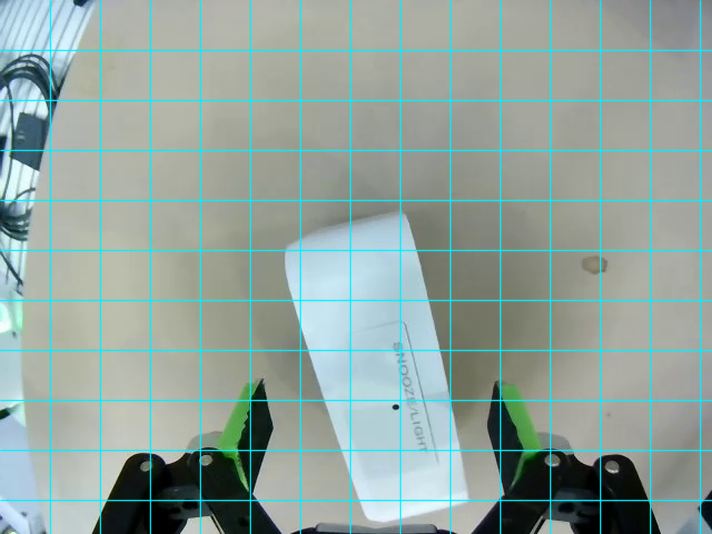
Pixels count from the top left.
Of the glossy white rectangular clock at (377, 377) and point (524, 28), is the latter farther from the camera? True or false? true
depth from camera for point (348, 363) around 144 mm
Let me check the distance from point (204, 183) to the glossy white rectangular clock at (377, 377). around 144 mm
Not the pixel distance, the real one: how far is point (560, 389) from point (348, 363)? around 143 mm
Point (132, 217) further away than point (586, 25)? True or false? true
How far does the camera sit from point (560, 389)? around 210 mm
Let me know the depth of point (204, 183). around 210 mm
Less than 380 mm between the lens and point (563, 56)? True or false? true
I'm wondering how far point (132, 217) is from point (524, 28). around 249 mm
